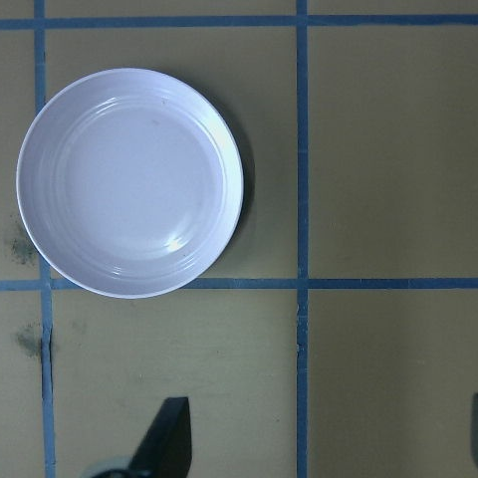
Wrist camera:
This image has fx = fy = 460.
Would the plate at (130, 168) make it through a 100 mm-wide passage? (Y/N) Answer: N.
